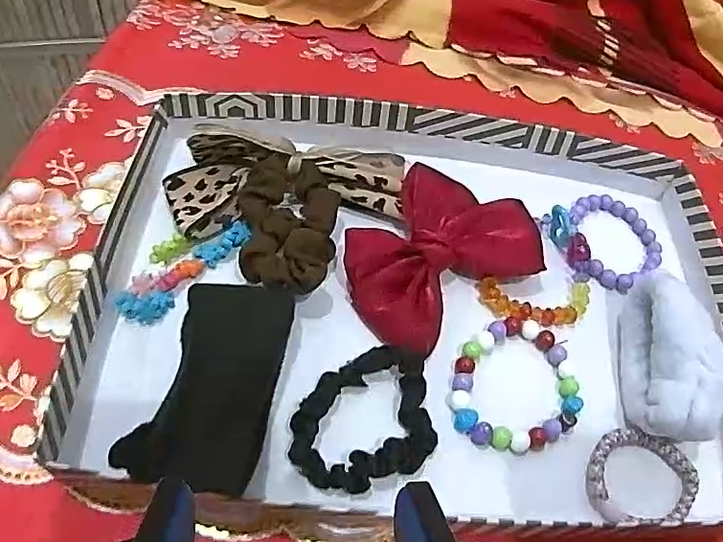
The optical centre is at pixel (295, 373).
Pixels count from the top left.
Please provide the camera-relative position of the shiny red bow as an (x, y, z) triple in millimetres, using the convention x right, y down, z forward. -> (88, -62, 284)
